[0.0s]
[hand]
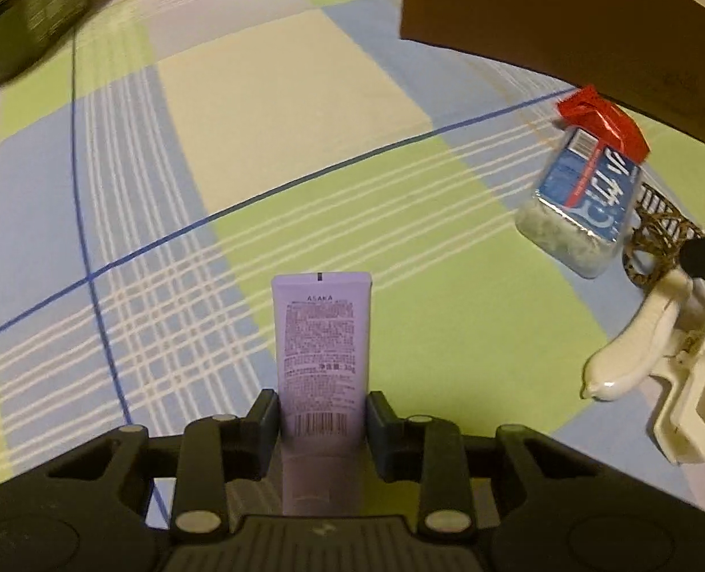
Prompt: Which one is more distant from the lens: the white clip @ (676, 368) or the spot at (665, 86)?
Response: The spot at (665, 86)

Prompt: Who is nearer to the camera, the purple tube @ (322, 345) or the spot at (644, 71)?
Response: The purple tube @ (322, 345)

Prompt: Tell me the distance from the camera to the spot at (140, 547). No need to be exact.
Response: ~2 in

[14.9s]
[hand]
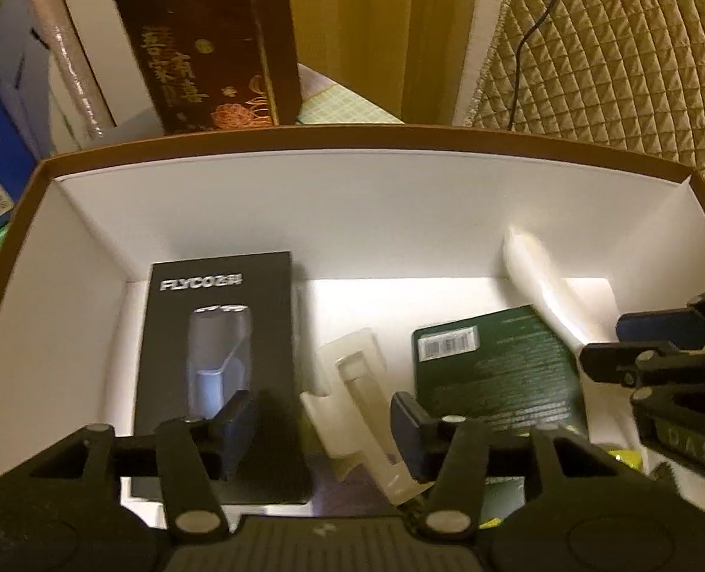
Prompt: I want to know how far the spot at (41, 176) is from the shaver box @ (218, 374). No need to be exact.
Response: ~5 in

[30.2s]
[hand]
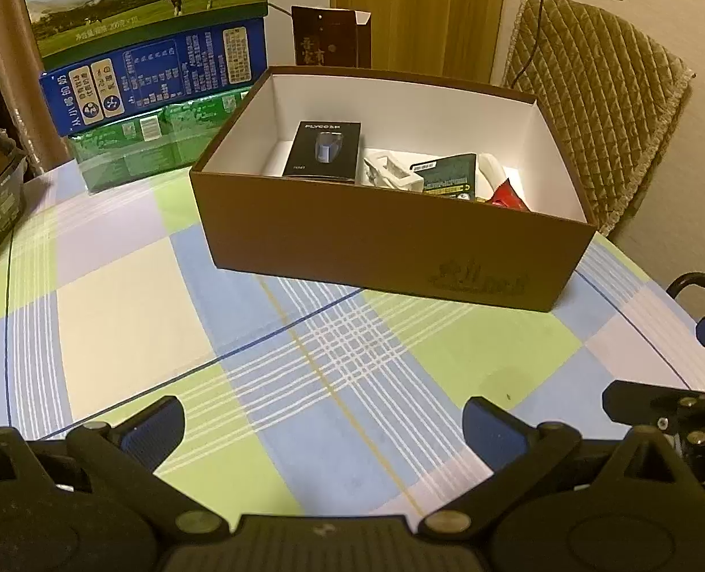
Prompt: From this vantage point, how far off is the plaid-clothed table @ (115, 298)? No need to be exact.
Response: ~15 in

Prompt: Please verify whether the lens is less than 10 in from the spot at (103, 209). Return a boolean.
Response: False

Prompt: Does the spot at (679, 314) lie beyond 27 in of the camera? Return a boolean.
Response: False

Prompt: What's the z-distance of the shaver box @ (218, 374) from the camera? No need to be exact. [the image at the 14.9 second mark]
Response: ~7 in

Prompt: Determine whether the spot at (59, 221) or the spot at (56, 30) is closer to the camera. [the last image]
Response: The spot at (56, 30)

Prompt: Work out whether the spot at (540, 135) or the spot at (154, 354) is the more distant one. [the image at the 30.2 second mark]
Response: The spot at (540, 135)

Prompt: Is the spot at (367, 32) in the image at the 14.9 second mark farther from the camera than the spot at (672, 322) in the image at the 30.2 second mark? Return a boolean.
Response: True

